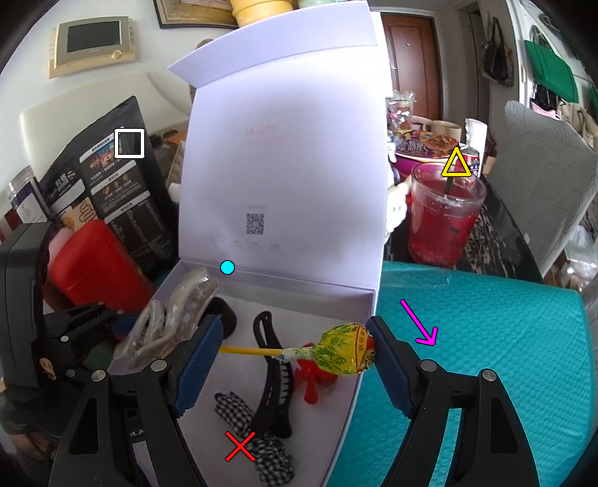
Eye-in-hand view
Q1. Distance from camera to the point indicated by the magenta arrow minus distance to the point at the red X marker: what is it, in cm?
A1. by 3.0 centimeters

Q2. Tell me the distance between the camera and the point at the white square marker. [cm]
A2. The depth is 21.8 centimeters.

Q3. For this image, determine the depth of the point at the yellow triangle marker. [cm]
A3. I'd say 23.8 centimeters.

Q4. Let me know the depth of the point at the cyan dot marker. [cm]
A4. Roughly 22.4 centimeters from the viewpoint.

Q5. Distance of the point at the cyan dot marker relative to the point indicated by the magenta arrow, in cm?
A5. approx 21.1 centimeters

